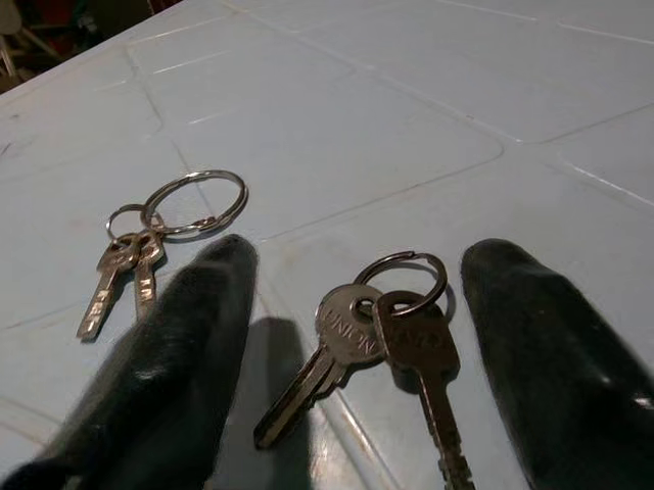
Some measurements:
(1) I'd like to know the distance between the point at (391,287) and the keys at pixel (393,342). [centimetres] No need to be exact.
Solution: approx 2 cm
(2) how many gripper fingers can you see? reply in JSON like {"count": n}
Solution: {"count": 2}
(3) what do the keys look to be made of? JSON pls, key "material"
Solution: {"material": "metal"}
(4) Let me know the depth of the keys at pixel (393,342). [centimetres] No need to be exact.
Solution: The depth is 10 cm.
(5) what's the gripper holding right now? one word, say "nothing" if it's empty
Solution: Nothing
